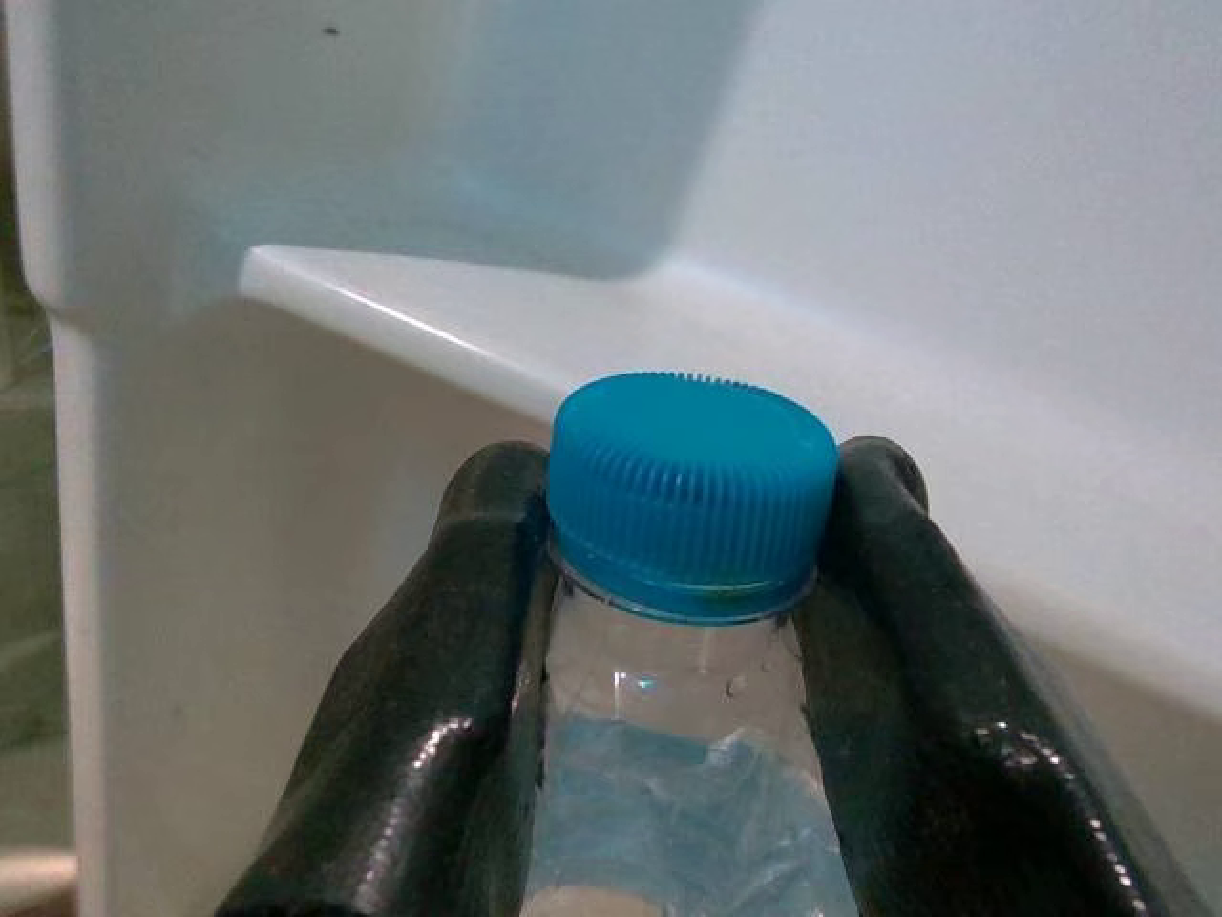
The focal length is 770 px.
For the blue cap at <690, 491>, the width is 3 cm.
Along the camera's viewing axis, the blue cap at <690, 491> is 7 cm out.
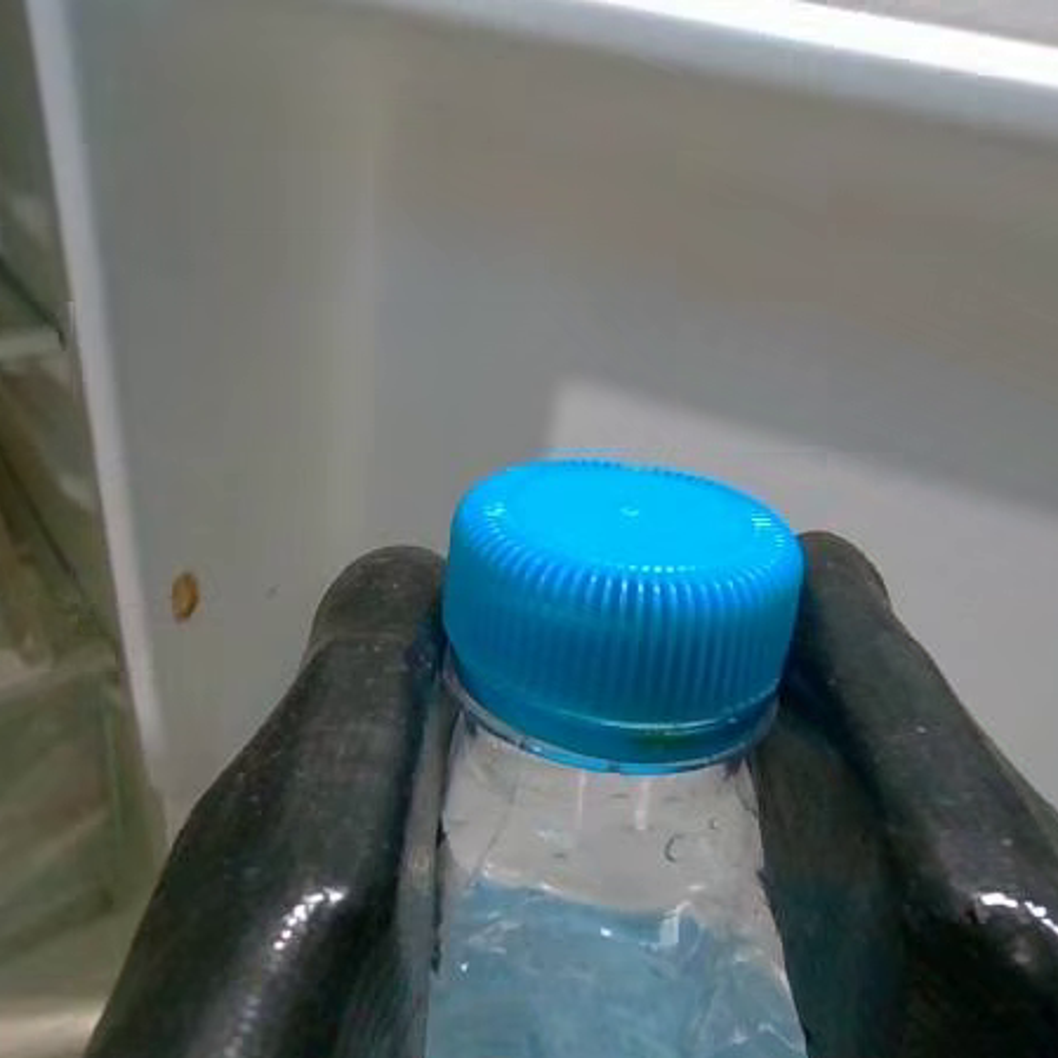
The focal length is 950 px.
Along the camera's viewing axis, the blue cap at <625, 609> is 7 cm out.
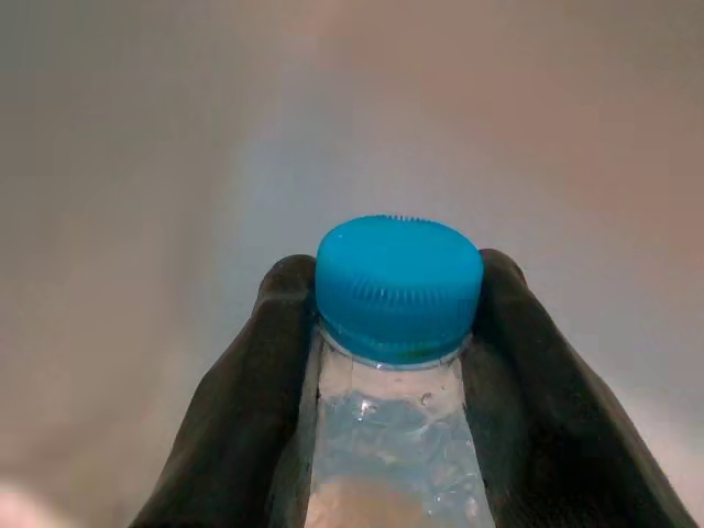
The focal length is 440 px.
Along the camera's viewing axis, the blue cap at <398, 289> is 7 cm out.
